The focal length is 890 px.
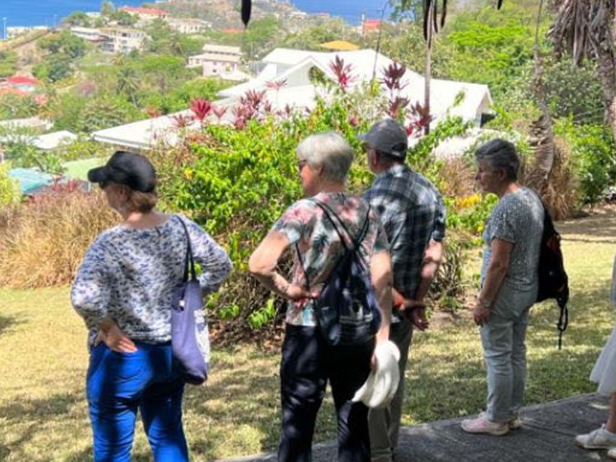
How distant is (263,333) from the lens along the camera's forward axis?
32.7ft

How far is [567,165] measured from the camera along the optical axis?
21646 mm

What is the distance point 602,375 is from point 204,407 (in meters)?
3.29

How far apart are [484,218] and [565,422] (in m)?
4.98

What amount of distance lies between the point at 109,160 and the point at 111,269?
18.6 inches

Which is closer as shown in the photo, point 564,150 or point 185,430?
point 185,430

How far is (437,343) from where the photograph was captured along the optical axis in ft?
30.4

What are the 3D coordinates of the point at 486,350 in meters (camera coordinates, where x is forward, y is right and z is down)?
(5.22, 1.04, 0.70)

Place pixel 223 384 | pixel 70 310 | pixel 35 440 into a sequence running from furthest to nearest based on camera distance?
1. pixel 70 310
2. pixel 223 384
3. pixel 35 440

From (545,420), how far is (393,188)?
207 centimetres

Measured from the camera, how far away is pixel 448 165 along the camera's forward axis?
58.8ft

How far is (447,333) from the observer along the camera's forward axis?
32.4ft

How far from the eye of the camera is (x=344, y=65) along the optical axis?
11451 mm

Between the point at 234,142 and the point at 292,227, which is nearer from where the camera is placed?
the point at 292,227

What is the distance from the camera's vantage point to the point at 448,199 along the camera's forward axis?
10812mm

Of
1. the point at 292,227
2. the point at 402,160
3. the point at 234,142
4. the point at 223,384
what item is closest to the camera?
the point at 292,227

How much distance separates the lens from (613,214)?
22.6 meters

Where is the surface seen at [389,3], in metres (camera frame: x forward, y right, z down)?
(4.94, 0.46, -1.27)

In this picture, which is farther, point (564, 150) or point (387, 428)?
point (564, 150)

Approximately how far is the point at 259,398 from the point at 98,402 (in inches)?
134

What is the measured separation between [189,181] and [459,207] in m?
3.38

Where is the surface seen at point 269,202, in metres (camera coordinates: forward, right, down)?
(9.52, -0.41, -0.30)

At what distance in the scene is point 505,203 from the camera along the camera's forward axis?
16.1ft
